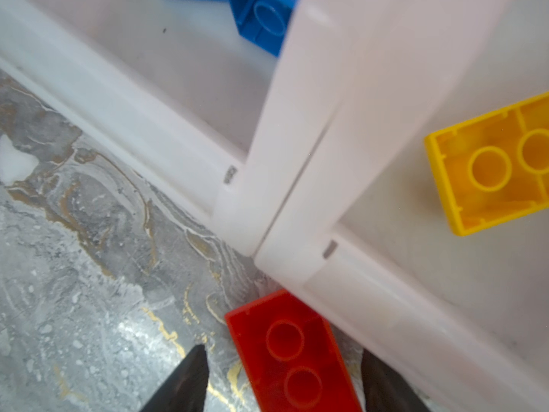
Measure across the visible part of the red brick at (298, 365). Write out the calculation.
True span ≈ 3.3 cm
Edges: (250, 384), (339, 350)
Span in pixels = √((339 - 250)² + (384 - 350)²) = 95 px
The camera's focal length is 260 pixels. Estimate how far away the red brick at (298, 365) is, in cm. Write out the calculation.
Depth = focal length × true span / span in pixels = 260 × 3.3 / 95 = 9.0 cm
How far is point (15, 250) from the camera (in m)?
0.116
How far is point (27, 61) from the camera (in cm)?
7.6
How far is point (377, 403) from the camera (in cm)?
7.2
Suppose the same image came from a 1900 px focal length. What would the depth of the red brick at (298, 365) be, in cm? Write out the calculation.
Depth = focal length × true span / span in pixels = 1900 × 3.3 / 95 = 66.0 cm
